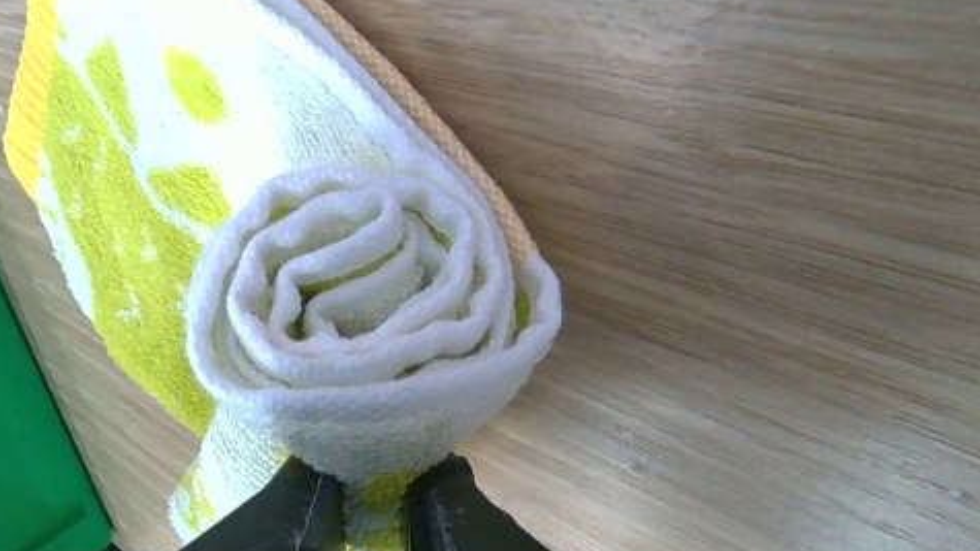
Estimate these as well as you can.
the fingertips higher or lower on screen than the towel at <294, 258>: lower
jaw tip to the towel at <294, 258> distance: 5 centimetres
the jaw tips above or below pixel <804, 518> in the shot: above
